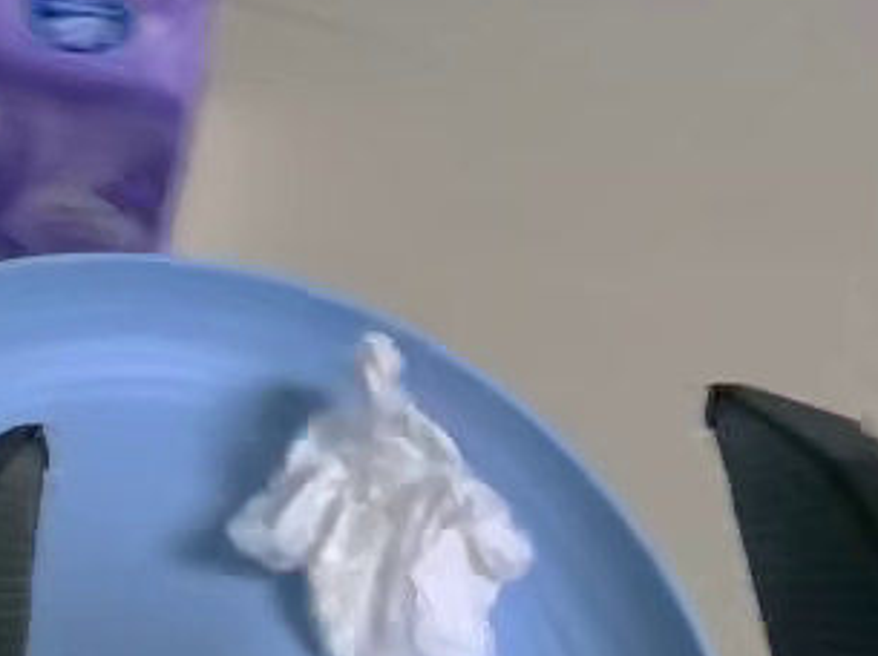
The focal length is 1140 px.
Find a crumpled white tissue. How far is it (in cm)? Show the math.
Location: (387, 536)
Endpoints: (308, 601), (470, 467)
Size in pixels = sqrt((470 - 308)^2 + (601 - 467)^2) = 210 px
Actual size: about 4.3 cm
Depth = focal length * actual size / size in pixels = 1140 * 4.3 / 210 = 23.3 cm
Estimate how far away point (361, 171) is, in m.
0.328
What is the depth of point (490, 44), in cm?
39.1
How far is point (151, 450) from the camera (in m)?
0.240
